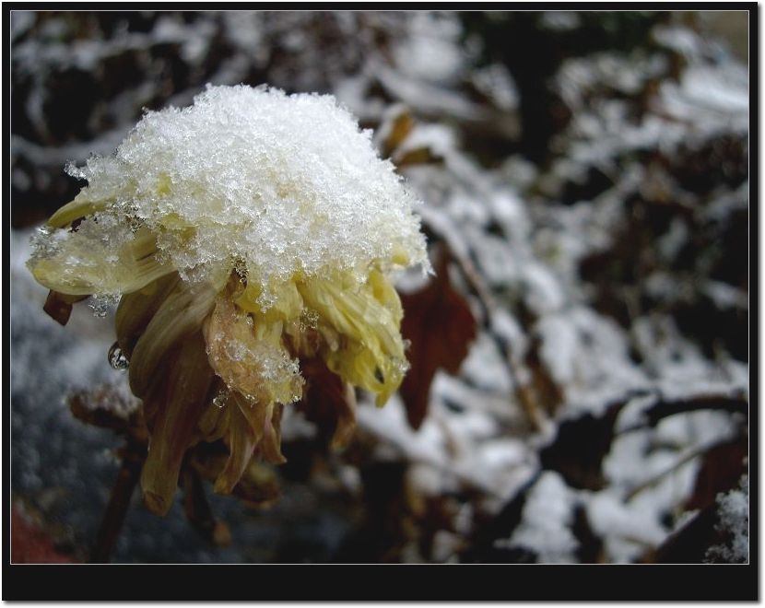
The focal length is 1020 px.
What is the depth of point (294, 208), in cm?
13.9
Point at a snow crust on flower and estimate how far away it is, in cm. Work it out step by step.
Position in the image: (244, 192)
Edge pixels: (78, 195), (413, 195)
Size in pixels = 413 − 78 = 335 px
Actual size ≈ 4.6 cm
Depth = focal length × actual size / size in pixels = 1020 × 4.6 / 335 = 14.0 cm
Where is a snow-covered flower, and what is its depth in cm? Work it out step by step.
Position in the image: (239, 266)
Edge pixels: (147, 502), (305, 97)
Size in pixels = √((305 − 147)² + (502 − 97)²) = 435 px
Actual size ≈ 6.0 cm
Depth = focal length × actual size / size in pixels = 1020 × 6.0 / 435 = 14.1 cm
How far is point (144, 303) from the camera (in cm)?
13.9
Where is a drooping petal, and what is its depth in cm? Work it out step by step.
Position in the image: (176, 420)
Edge pixels: (152, 510), (198, 332)
Size in pixels = √((198 − 152)² + (510 − 332)²) = 184 px
Actual size ≈ 2.5 cm
Depth = focal length × actual size / size in pixels = 1020 × 2.5 / 184 = 13.9 cm
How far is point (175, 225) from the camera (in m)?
0.136
